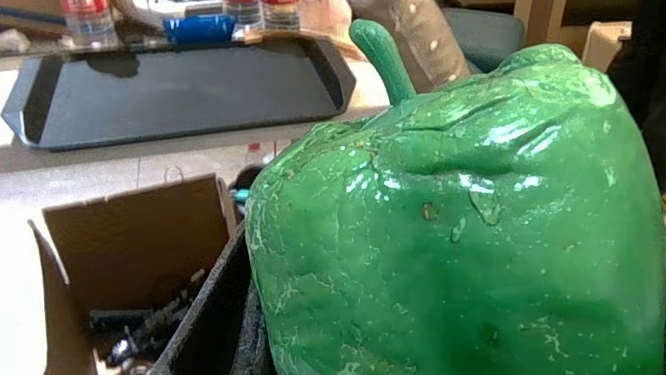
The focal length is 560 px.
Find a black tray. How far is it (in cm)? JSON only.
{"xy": [122, 95], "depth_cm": 76.6}
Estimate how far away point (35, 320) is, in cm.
154.8
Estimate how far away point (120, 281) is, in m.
1.42
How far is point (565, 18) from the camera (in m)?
2.53
